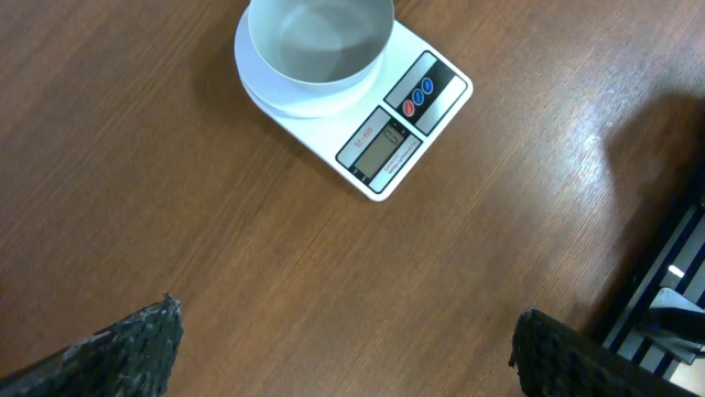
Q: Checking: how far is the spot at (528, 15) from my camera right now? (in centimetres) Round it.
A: It's about 37 centimetres away.
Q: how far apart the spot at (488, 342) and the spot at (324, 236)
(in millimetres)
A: Somewhere around 182 millimetres.
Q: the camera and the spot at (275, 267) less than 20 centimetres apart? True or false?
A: False.
